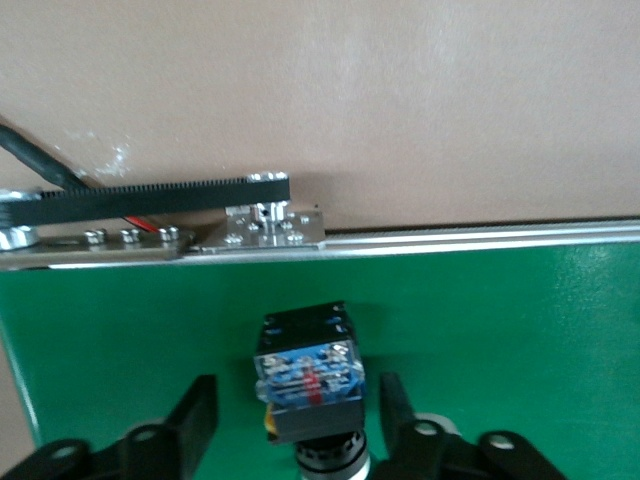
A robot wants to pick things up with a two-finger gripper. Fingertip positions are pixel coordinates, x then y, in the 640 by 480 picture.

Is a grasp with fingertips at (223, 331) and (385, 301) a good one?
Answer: Yes

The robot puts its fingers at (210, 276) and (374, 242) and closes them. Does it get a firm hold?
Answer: No

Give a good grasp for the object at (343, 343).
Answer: [[234, 373], [387, 349]]

